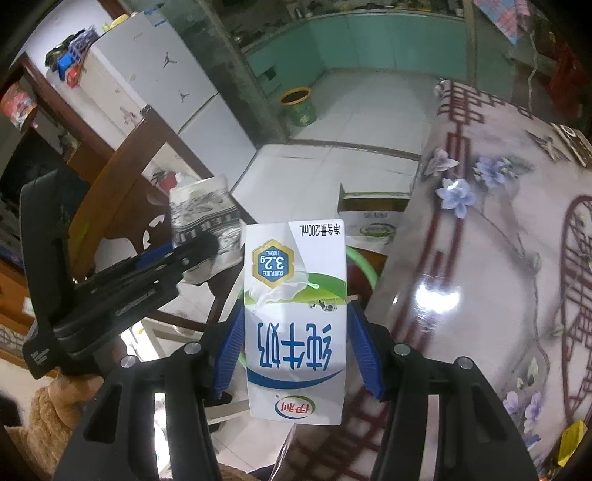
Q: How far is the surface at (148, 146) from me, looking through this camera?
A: 14.5 in
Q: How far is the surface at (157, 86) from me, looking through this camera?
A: 32.1 in
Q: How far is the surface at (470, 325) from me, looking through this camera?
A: 7.0 in
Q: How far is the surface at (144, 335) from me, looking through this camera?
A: 28.8 in
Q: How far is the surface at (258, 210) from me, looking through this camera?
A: 54.9 in
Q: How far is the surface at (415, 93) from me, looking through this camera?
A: 56.1 in
